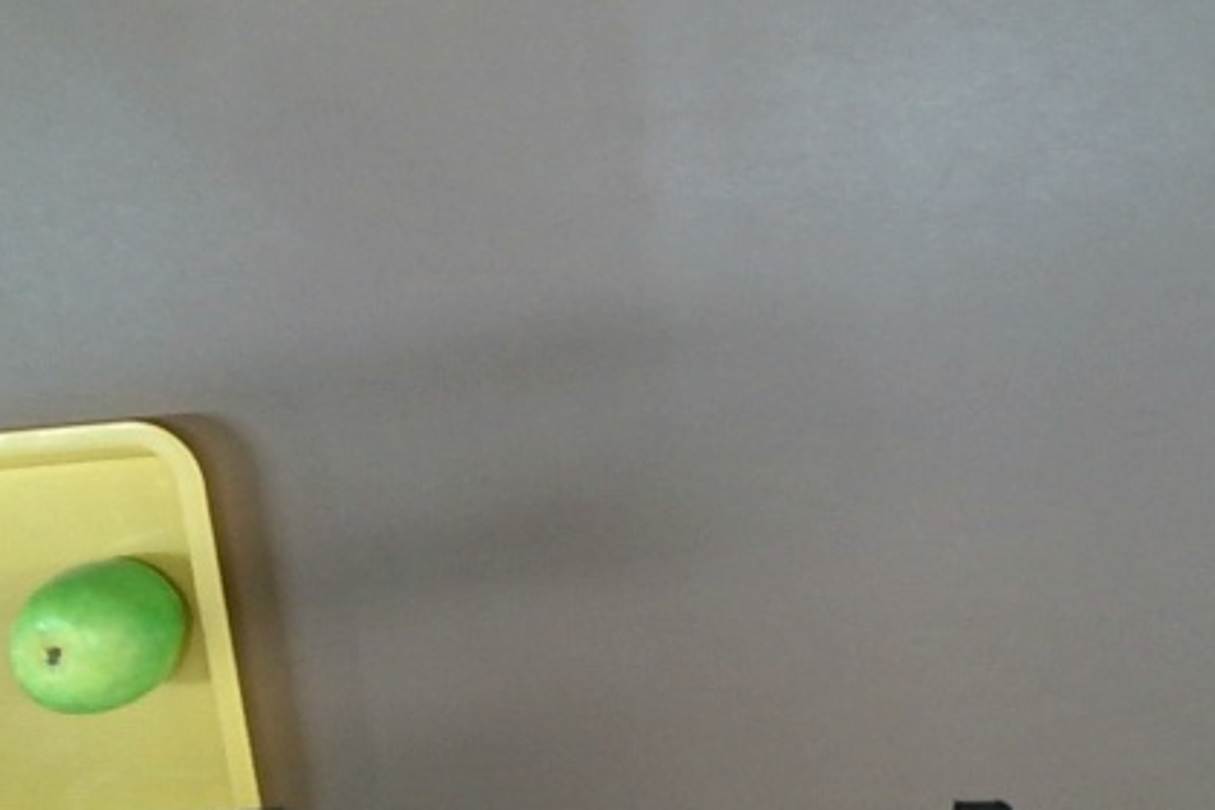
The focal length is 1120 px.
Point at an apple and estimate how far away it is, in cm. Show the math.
Location: (96, 637)
Endpoints: (75, 567), (121, 705)
Apparent span = sqrt((121 - 75)^2 + (705 - 567)^2) = 145 px
Actual span: about 7.6 cm
Depth = focal length * actual span / apparent span = 1120 * 7.6 / 145 = 58.7 cm
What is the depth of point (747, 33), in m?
0.56
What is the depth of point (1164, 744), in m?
0.62
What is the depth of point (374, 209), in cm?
58.9
